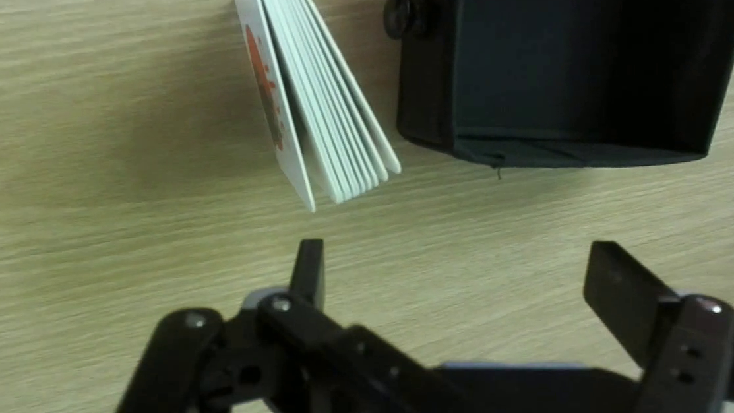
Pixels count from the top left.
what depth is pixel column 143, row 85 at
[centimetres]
24.8 cm
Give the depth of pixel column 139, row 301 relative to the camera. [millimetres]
279 mm
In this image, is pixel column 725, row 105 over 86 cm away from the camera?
no
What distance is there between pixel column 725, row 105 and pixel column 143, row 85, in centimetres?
40.3 cm
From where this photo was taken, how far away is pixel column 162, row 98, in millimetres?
252 mm
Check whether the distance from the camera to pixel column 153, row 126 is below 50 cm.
yes
